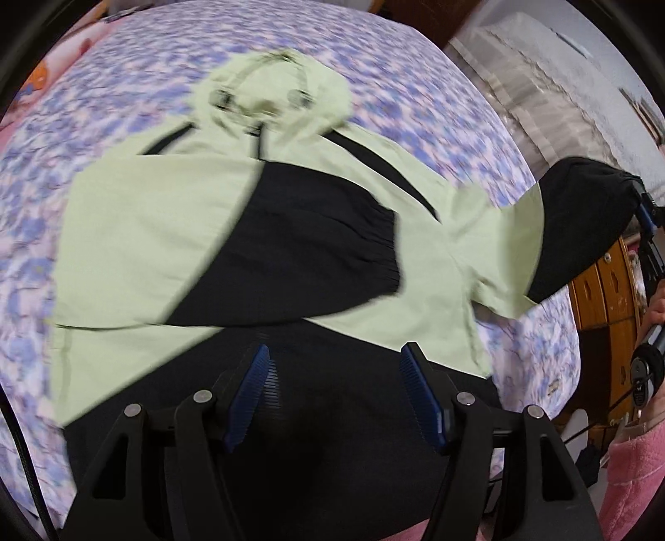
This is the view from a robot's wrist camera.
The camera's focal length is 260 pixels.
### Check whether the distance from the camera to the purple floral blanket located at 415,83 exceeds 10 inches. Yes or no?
Yes.

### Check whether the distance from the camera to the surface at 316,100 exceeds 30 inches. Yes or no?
No.

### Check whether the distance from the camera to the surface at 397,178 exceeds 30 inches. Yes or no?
No.

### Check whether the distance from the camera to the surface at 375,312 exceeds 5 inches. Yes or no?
Yes.

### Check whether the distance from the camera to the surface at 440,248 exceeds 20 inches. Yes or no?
No.

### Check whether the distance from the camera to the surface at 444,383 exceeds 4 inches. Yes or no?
No.

